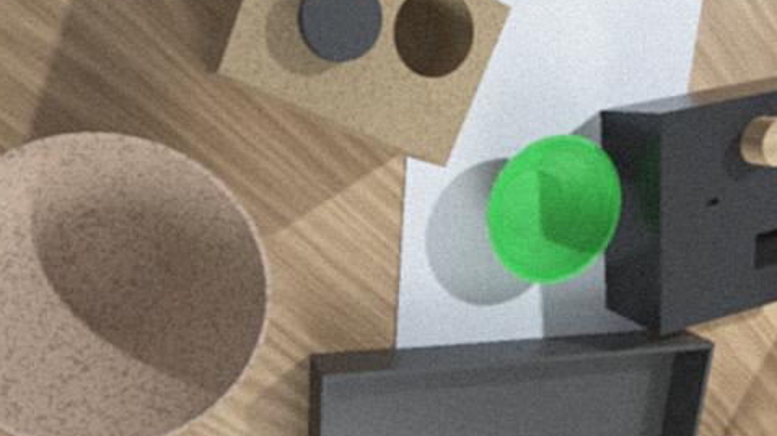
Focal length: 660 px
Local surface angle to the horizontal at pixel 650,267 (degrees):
90
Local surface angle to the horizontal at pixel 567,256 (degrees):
52
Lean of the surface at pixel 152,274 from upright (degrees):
90
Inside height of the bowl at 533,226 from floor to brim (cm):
2.6
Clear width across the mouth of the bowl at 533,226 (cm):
8.9
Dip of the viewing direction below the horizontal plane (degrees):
68
